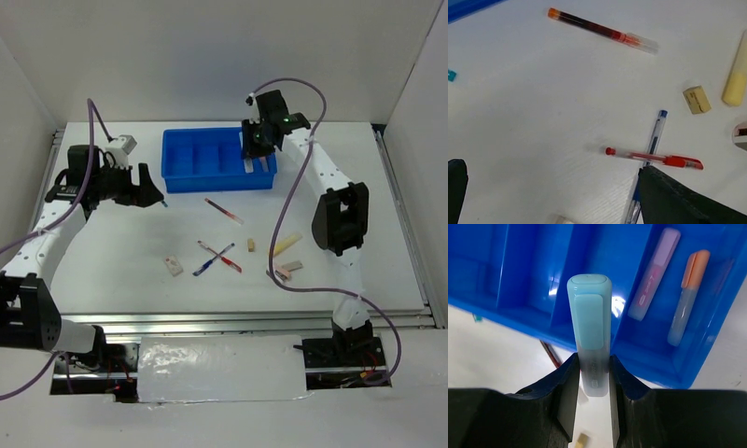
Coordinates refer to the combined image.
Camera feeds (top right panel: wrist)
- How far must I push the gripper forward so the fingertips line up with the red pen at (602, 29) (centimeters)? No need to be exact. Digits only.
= 24
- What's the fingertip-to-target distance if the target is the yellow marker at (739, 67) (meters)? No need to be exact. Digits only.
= 0.40
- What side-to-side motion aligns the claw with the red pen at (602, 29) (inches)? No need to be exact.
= 2 right
